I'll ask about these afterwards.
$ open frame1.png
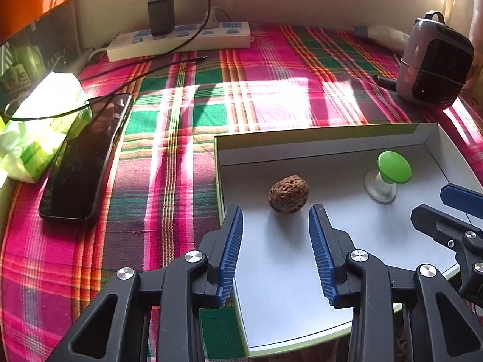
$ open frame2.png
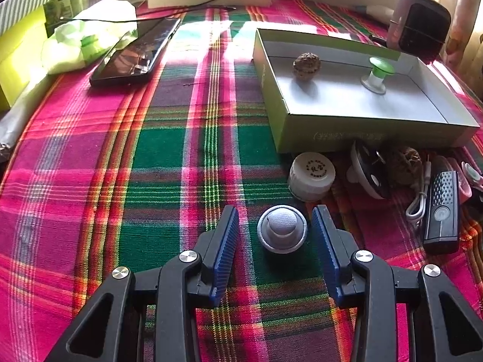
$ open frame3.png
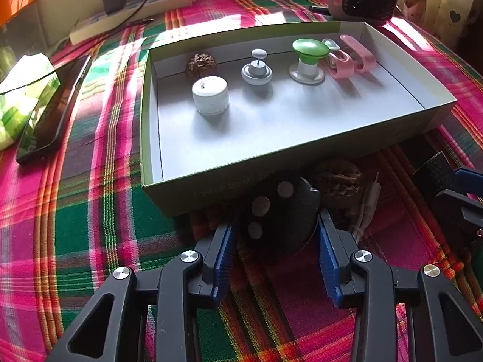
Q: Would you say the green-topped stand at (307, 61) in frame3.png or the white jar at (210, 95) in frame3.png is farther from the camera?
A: Farther: the green-topped stand
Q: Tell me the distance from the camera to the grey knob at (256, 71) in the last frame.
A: Estimated at 7.2 inches.
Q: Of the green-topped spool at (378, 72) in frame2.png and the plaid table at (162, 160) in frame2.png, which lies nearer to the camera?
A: It's the plaid table.
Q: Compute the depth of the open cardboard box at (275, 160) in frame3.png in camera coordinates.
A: Looks like 4.5 inches.
